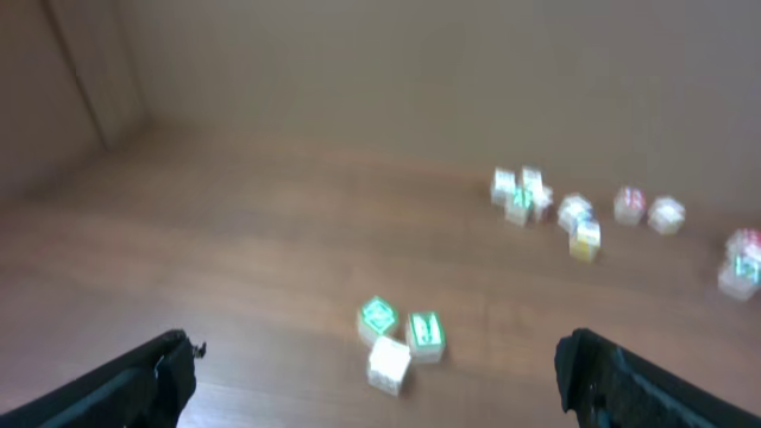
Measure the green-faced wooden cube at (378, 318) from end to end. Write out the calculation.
True size: about 4.3 cm
Edges: (359, 334), (393, 307)
Size in the image = sqrt((393 - 359)^2 + (334 - 307)^2) = 43 px
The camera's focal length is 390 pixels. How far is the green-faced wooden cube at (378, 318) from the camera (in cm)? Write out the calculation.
Distance = focal length * true size / size in the image = 390 * 4.3 / 43 = 39.0 cm
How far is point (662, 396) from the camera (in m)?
0.064
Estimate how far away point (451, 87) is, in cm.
60.2
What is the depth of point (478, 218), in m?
0.559
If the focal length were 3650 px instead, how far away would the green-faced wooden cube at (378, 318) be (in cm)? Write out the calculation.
Distance = focal length * true size / size in the image = 3650 * 4.3 / 43 = 365.0 cm
